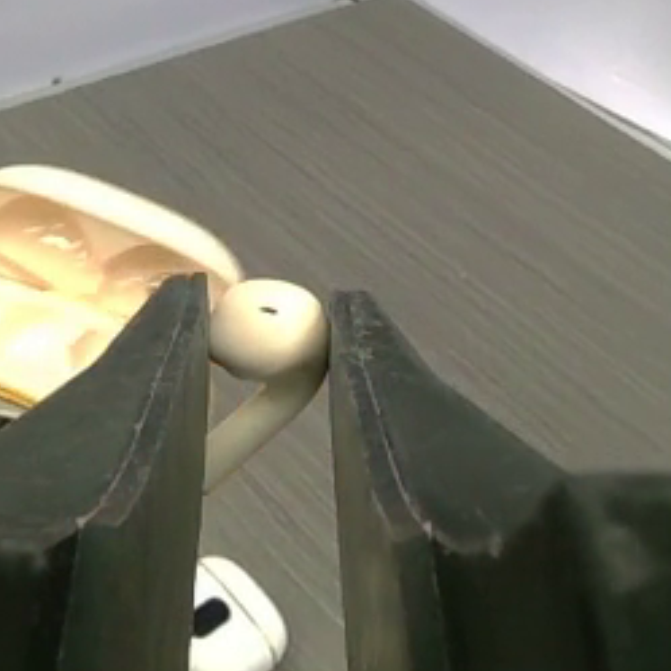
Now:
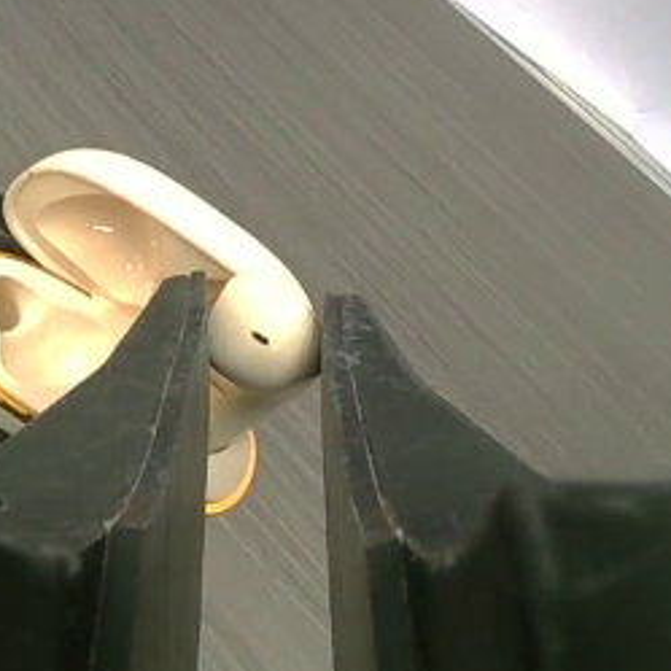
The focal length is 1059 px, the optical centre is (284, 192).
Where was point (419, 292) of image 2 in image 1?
[534, 373]
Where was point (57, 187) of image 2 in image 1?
moved
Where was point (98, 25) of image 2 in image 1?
[196, 155]
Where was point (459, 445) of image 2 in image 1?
on the gripper
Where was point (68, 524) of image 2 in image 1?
on the gripper
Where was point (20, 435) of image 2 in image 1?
on the gripper
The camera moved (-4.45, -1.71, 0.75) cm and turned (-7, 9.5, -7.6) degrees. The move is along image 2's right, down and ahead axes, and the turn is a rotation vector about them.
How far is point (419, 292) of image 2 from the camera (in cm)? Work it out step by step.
In image 1: (534, 373)
Lens distortion: small
Without the rotation = (534, 373) rotated by (7, -9.5, 7.6) degrees = (336, 258)
Disparity in x = 336 − 419 = -83 px
Pixels from centre = 336 − 284 = 52 px
Depth = (focal length × move right − pixels from centre × move ahead) / disparity = (1059 × (-4.45) − 52 × 0.75) / (-83) = (-4712.55 − 39) / (-83) = -4751.55 / (-83) = 57.2 cm
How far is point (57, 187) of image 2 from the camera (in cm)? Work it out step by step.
In image 1: it moved, so can't triangulate
Estimated depth ≈ 15.1 cm
